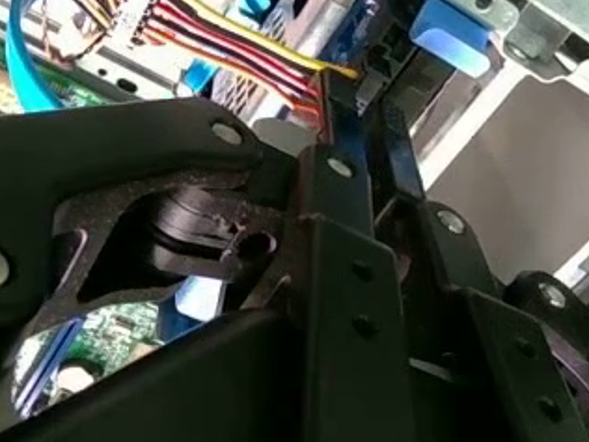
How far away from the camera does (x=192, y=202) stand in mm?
107

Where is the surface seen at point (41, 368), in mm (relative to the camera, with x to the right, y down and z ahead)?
(-134, 78, 396)

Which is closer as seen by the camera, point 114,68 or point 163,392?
point 163,392

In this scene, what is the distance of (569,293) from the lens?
0.414ft

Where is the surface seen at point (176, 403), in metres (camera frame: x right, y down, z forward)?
(-0.012, 0.018, 0.074)

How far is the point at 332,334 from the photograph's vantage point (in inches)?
3.18

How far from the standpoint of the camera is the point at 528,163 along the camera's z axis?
0.238 metres

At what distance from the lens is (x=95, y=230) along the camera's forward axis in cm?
9.5

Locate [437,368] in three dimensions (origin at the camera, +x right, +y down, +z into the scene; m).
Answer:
(0.019, 0.019, 0.097)

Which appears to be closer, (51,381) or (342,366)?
(342,366)

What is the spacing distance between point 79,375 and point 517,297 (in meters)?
0.325

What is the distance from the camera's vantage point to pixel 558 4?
133 mm

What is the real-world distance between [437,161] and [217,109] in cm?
7.1

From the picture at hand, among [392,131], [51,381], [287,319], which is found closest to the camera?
[287,319]

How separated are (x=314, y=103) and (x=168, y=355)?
0.269 feet

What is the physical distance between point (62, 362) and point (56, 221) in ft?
1.116

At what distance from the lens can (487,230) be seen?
245 mm

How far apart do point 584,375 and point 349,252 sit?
4.5 cm

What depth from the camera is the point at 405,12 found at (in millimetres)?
152

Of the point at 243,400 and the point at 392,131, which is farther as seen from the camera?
the point at 392,131

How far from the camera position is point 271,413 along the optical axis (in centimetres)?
7.7

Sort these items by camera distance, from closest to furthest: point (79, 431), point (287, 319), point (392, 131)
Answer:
point (79, 431), point (287, 319), point (392, 131)
